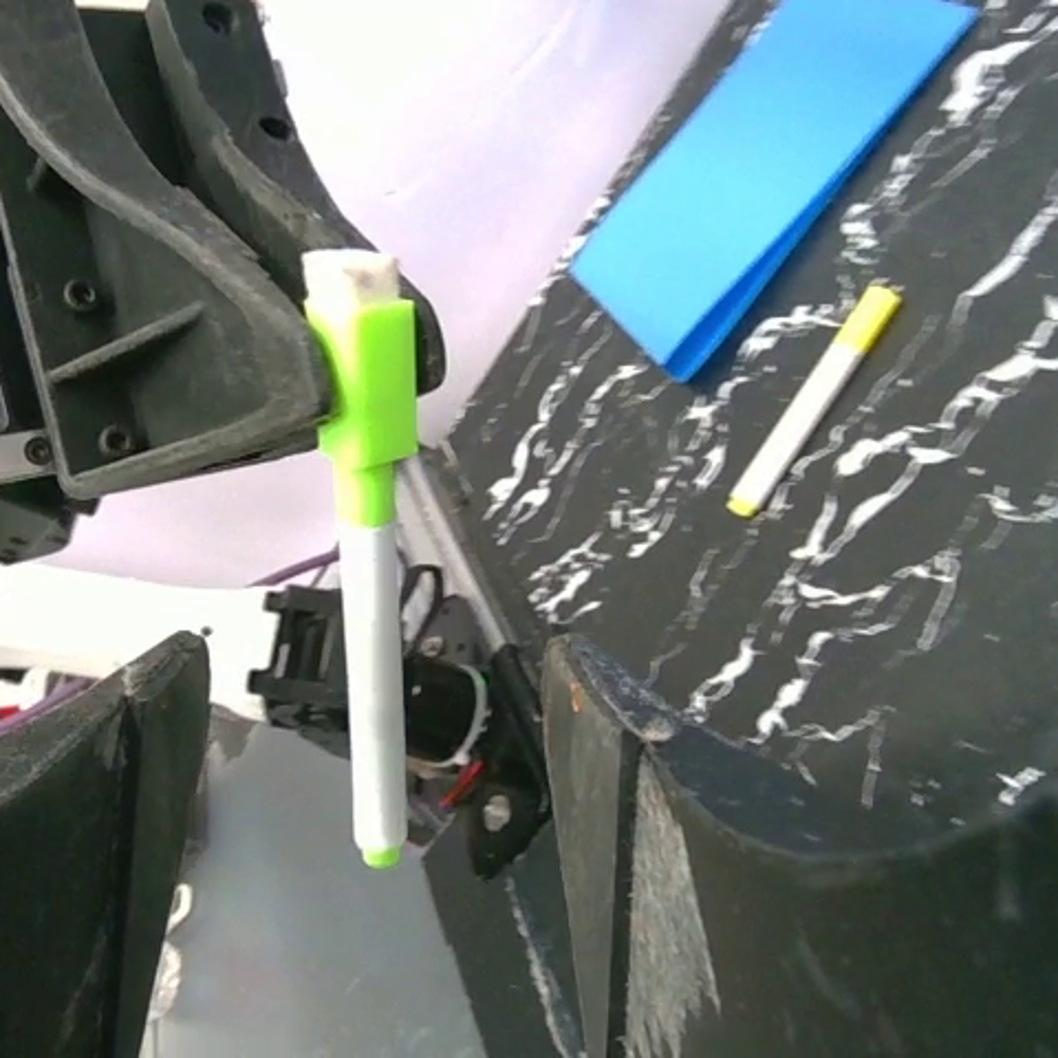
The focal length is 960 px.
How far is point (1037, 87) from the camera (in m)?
0.418
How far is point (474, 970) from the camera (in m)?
0.517
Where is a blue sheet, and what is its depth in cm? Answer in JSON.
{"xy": [697, 236], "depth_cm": 56.1}
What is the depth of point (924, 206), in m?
0.449
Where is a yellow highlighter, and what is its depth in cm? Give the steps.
Position in the image: (878, 303)
Edge pixels: (737, 515), (887, 289)
Size in the image = sqrt((887 - 737)^2 + (515 - 289)^2) = 271 px
True size ≈ 12.4 cm
Distance from the camera = focal length * true size / size in the image = 960 * 12.4 / 271 = 43.9 cm
